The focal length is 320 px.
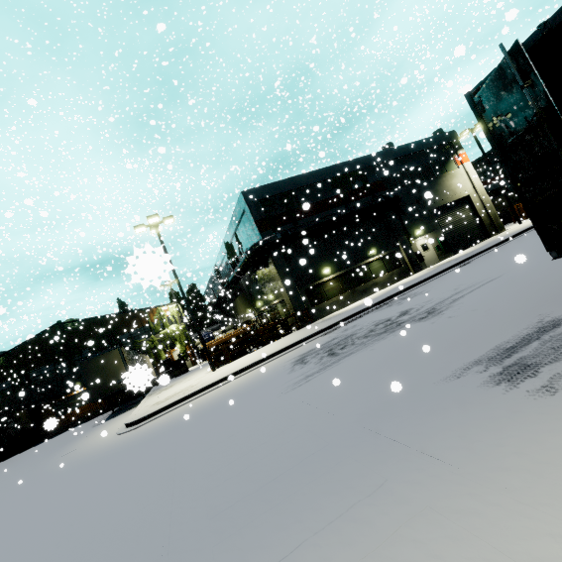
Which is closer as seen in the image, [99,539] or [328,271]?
[99,539]

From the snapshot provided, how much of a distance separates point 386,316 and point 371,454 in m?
10.0

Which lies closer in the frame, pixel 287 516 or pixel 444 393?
pixel 287 516

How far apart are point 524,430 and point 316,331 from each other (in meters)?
13.2

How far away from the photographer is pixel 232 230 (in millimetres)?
29233

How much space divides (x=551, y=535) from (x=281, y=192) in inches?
944

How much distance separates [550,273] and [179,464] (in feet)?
34.7

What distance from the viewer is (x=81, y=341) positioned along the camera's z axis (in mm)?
33743

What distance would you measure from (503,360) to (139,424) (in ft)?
43.2

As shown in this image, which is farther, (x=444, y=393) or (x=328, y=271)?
(x=328, y=271)

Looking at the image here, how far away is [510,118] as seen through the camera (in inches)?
172

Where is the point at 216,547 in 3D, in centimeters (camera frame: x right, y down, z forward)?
(-70, 290, 345)

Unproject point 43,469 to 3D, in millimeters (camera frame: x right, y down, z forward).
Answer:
(-9793, 7745, 12881)

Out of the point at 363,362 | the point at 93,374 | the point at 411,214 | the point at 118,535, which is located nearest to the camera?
the point at 118,535

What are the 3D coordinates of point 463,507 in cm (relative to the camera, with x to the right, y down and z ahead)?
(149, 185, 263)

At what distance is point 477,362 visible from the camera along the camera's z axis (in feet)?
17.2

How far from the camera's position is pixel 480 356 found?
5.44 meters

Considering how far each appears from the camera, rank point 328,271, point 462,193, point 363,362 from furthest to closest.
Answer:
point 462,193, point 328,271, point 363,362

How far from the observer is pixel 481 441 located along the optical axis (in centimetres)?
334

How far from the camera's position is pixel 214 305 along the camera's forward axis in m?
49.2

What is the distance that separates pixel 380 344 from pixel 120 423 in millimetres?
14316

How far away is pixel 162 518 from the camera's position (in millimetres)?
4614

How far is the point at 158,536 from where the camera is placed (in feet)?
13.7
